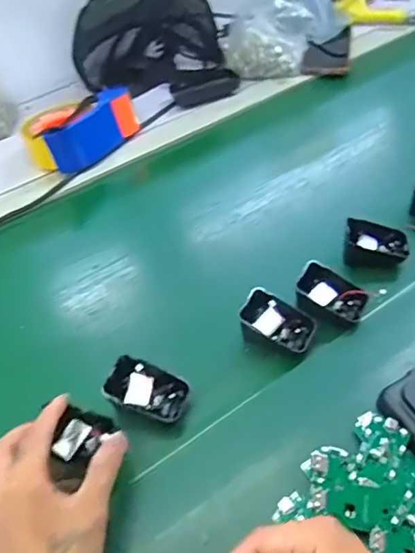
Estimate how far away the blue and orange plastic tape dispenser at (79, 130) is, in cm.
76.3
